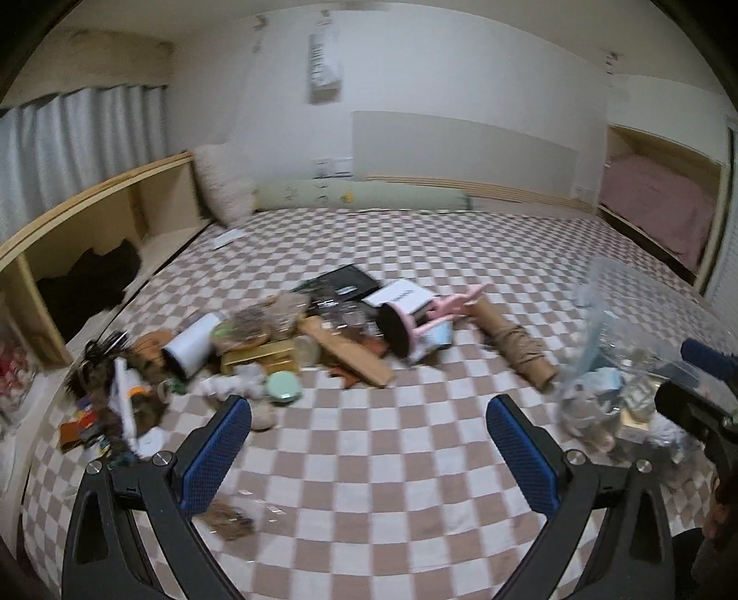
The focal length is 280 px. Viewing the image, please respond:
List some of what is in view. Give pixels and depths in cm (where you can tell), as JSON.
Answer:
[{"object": "clear plastic container", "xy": [618, 369]}, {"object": "pink brush", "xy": [445, 308], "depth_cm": 47.0}, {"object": "wooden slat", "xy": [351, 358], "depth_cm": 42.9}, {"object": "twine spool", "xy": [517, 346], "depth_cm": 41.4}, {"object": "green bolster", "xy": [360, 196], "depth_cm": 105.7}, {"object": "mint round tin", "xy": [282, 389], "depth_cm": 38.7}]

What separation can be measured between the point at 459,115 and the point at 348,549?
4.566 ft

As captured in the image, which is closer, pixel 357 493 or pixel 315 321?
pixel 357 493

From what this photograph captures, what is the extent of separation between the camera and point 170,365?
14.89 inches

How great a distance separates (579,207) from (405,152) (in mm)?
1038

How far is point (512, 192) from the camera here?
116.6 centimetres

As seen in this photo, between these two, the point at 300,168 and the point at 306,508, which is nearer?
the point at 306,508

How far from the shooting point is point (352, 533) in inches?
9.21

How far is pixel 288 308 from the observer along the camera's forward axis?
449 mm

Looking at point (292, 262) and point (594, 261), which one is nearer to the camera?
point (594, 261)

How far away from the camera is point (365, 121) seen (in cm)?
97.5

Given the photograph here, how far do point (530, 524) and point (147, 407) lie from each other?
20.09 inches

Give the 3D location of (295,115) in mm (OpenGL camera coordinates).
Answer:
(-292, 838, -937)

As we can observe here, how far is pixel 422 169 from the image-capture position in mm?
1109

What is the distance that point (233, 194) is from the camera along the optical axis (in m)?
0.858

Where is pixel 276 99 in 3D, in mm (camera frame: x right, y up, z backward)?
(-373, 905, -883)

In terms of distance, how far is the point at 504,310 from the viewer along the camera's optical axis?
55.8cm

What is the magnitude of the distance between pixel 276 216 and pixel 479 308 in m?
0.829
